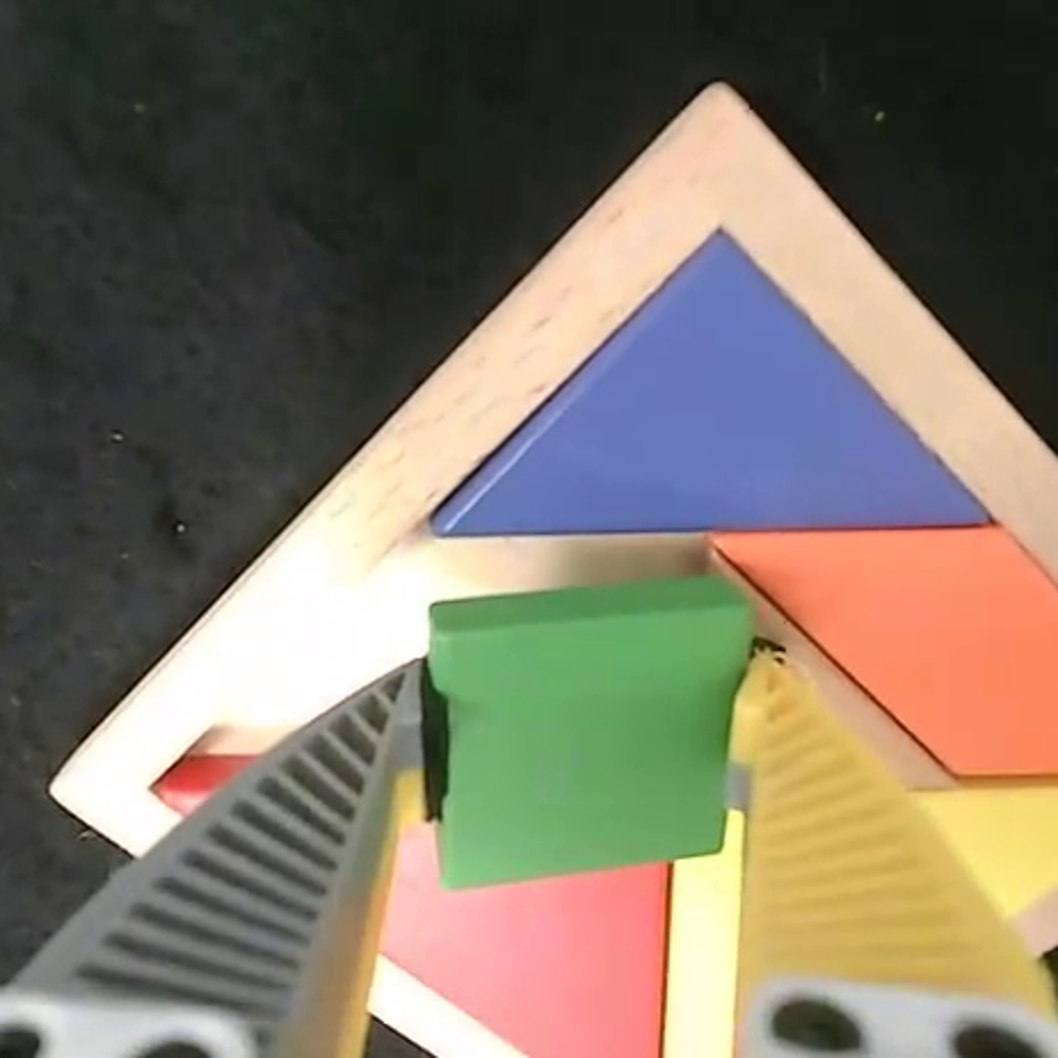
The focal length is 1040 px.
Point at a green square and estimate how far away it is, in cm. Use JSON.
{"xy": [588, 695], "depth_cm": 11.7}
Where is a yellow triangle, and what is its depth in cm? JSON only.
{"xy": [1024, 835], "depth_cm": 14.3}
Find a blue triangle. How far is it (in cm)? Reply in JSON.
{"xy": [716, 417], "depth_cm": 11.8}
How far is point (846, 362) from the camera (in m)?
0.116
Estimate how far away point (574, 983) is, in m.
0.151
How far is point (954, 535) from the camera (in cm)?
12.5
